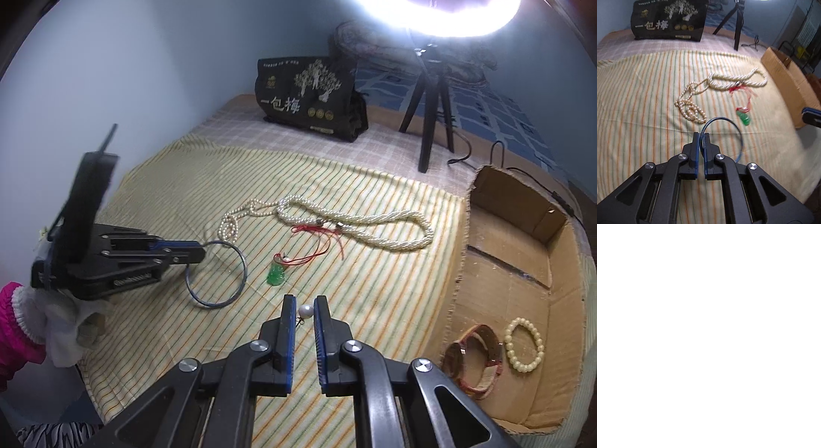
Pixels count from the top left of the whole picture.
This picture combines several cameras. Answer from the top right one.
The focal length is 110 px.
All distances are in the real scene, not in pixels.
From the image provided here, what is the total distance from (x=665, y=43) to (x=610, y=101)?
0.699 feet

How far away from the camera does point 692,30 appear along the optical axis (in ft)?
0.788

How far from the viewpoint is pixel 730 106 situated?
0.597 feet

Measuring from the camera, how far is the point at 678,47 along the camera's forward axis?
23.5cm

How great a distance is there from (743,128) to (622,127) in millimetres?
189

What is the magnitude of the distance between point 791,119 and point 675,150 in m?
0.274

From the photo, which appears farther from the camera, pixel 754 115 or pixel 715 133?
pixel 754 115

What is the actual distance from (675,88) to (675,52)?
11.6 centimetres

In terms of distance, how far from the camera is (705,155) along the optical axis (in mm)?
85

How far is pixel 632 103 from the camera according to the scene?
0.444ft

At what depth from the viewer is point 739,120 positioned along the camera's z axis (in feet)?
0.567

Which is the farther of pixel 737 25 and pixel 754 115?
pixel 737 25

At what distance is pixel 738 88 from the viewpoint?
0.681 feet

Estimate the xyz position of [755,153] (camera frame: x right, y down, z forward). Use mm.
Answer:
(75, 66, 151)

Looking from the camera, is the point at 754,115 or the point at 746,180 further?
the point at 754,115

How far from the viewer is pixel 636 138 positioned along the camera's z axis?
11.7 cm

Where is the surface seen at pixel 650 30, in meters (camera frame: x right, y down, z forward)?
(-0.171, -0.246, 0.210)
